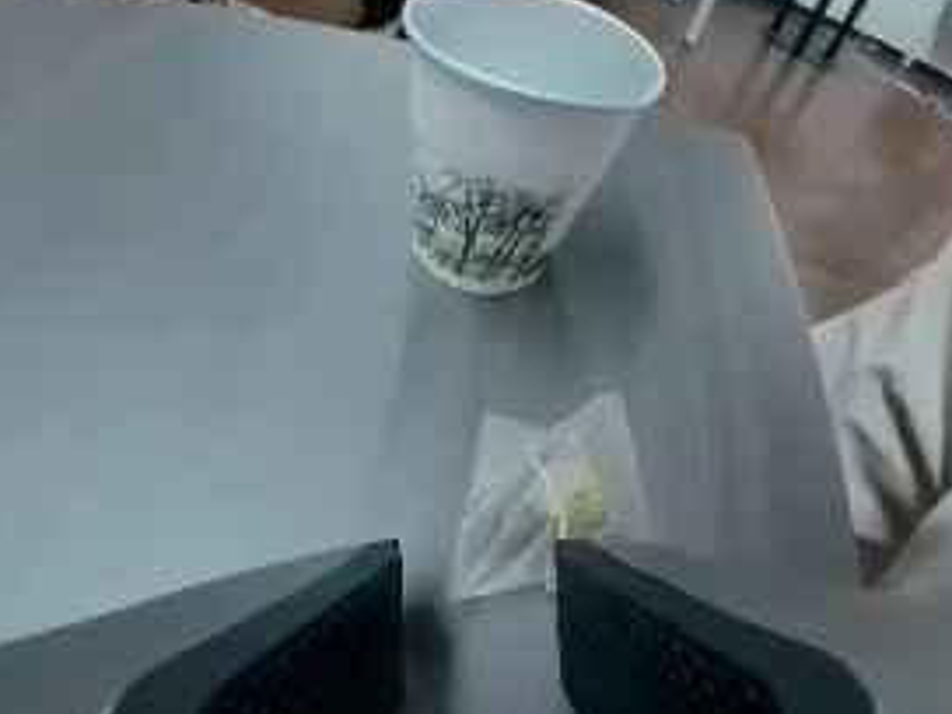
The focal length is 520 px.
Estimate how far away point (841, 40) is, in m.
2.968
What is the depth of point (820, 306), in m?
1.364
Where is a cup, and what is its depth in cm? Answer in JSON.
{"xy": [526, 131], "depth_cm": 12.7}
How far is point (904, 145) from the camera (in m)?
2.309
